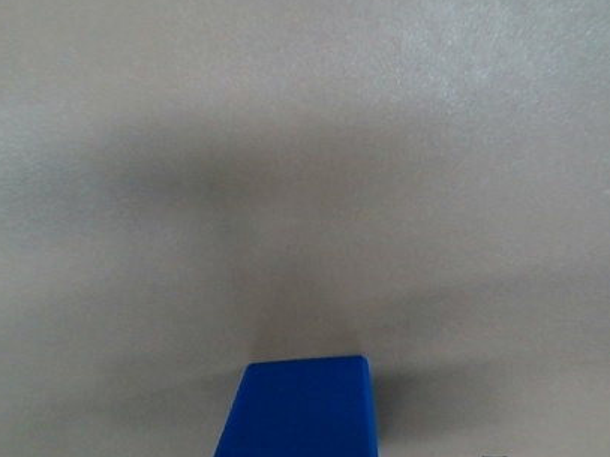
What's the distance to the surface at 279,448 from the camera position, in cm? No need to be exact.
Seen from the camera, the surface at 279,448 lies at a depth of 16 cm.
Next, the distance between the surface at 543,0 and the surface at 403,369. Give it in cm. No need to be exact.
Straight-line distance, the surface at 543,0 to the surface at 403,369: 13 cm.
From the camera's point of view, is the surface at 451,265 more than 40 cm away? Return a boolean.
False
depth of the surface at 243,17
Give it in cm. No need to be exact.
The surface at 243,17 lies at roughly 19 cm from the camera.
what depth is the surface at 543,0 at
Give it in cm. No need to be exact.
Along the camera's viewing axis, the surface at 543,0 is 18 cm out.
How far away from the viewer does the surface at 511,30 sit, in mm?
The surface at 511,30 sits 182 mm from the camera.
